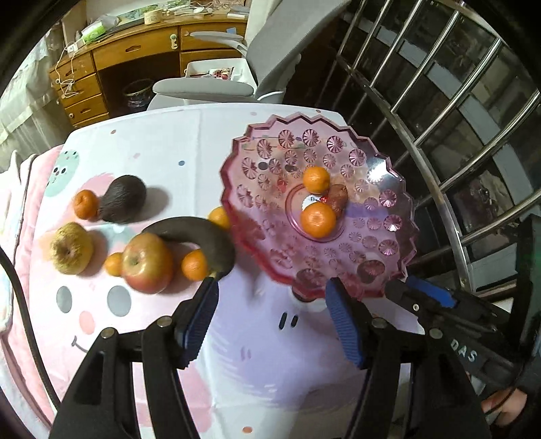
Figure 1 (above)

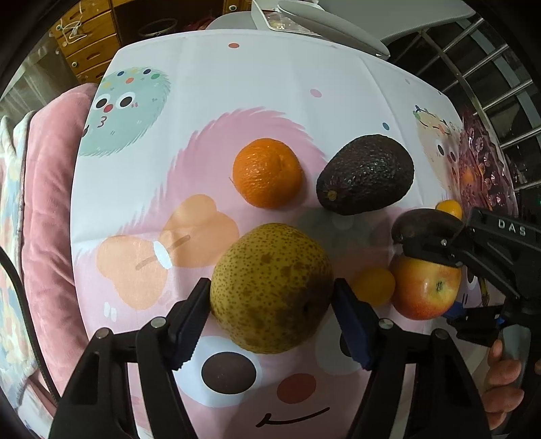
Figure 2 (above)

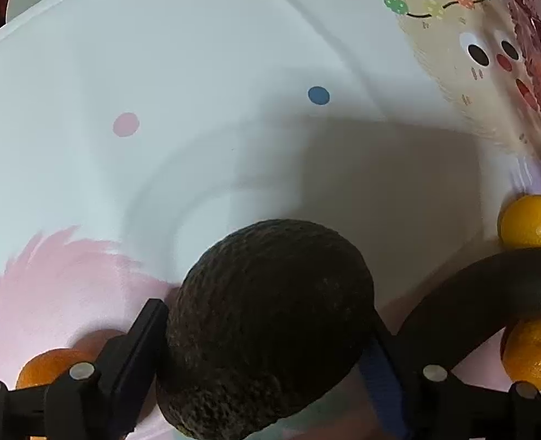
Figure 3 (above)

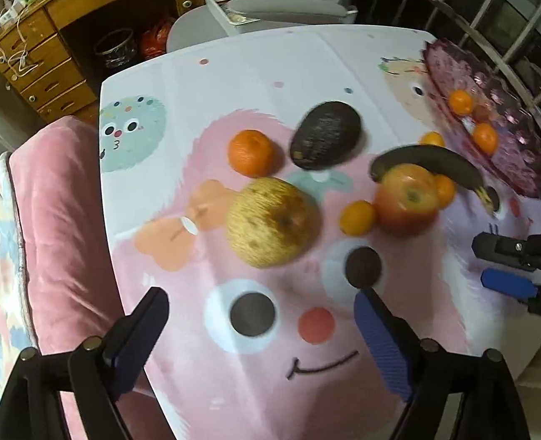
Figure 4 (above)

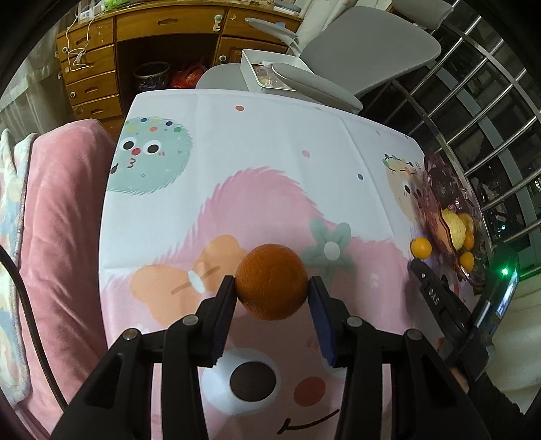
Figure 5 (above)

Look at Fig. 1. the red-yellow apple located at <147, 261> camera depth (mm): 179
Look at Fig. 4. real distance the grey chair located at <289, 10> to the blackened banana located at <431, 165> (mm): 340
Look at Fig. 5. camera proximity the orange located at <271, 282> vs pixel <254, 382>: orange located at <271, 282>
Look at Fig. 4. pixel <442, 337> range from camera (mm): 212
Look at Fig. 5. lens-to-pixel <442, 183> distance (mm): 252
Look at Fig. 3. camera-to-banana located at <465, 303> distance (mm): 112
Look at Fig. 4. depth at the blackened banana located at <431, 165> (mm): 230
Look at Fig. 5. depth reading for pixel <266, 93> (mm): 474
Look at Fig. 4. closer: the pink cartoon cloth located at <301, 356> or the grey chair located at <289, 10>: pink cartoon cloth
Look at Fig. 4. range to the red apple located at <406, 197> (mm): 198
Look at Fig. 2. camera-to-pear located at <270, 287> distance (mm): 81
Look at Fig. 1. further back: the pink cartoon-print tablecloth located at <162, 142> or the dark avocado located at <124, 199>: pink cartoon-print tablecloth
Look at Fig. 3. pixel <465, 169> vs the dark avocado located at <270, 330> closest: dark avocado located at <270, 330>
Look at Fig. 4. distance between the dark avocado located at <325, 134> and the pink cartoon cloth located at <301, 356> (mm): 198
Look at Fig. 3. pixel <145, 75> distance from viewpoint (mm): 143
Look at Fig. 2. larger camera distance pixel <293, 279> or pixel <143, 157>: pixel <143, 157>
